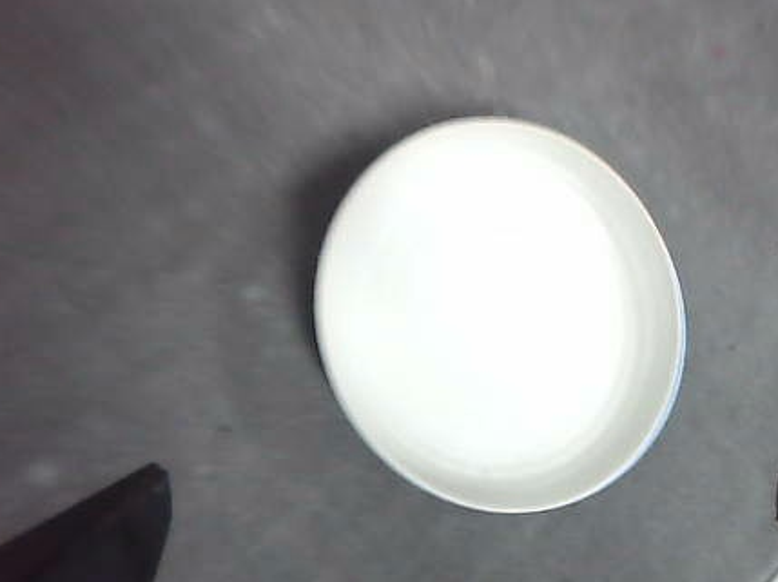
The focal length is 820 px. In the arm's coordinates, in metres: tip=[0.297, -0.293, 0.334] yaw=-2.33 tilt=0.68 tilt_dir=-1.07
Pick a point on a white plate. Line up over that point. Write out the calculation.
White plate: at (503, 320)
Spot straight below the gripper: (332, 517)
Gap right in the image ≈ 0.085 m
Gap up in the image ≈ 0.102 m
Image right, in the arm's axes = (cos(yaw), sin(yaw)) = (cos(-2.33), sin(-2.33)) = (-0.688, -0.725)
Image up, in the arm's axes = (-sin(yaw), cos(yaw)) = (0.725, -0.688)
Move = gap right × image right + gap up × image up = 0.085 × (-0.688, -0.725) + 0.102 × (0.725, -0.688) = (0.015, -0.132) m
Target = tip + move = (0.297, -0.293) + (0.015, -0.132) = (0.312, -0.425) m
Distance to move = √(0.015² + (-0.132)²) = 0.133 m
Lined up before moving (within 0.02 m)? 0.133 ≥ 0.02, so no
